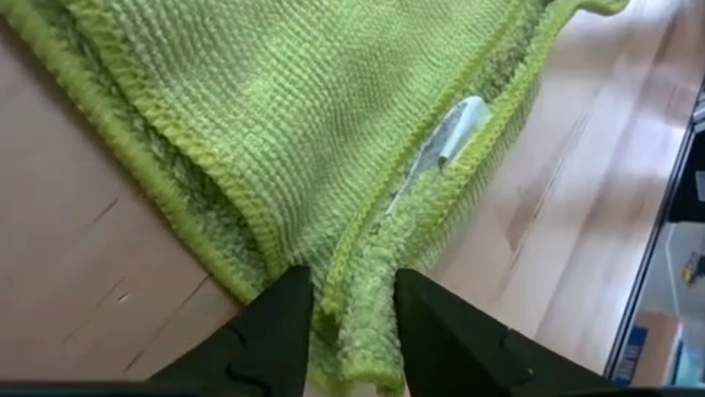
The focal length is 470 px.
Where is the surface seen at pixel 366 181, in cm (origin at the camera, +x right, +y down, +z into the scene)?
(0.3, -0.4, 12.2)

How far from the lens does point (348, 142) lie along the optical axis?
117 millimetres

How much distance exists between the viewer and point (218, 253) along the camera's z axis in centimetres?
9.3

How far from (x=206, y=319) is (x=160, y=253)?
0.057 ft

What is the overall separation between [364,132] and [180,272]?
5.8cm

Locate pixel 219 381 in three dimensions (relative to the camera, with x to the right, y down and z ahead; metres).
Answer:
(-0.017, 0.023, 0.056)

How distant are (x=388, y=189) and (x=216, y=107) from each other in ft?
0.170

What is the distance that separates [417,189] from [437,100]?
0.029 m

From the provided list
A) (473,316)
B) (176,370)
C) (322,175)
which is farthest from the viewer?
(322,175)

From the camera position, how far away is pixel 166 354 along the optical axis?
8.7cm

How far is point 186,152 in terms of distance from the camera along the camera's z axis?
86mm

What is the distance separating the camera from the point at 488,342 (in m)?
0.071

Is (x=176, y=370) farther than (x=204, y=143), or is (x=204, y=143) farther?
(x=204, y=143)

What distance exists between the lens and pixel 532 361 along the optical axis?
0.066 metres

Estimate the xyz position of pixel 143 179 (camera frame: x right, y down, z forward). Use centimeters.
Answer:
(-3.8, -0.3, 8.2)

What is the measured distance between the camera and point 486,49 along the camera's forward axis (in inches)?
5.86

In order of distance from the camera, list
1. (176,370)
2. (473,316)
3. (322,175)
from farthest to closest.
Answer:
1. (322,175)
2. (473,316)
3. (176,370)

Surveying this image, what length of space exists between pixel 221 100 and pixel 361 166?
4.2cm

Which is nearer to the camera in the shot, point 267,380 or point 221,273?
point 267,380

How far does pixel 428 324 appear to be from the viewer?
0.083m

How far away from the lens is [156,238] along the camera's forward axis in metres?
0.086

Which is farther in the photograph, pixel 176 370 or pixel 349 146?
pixel 349 146
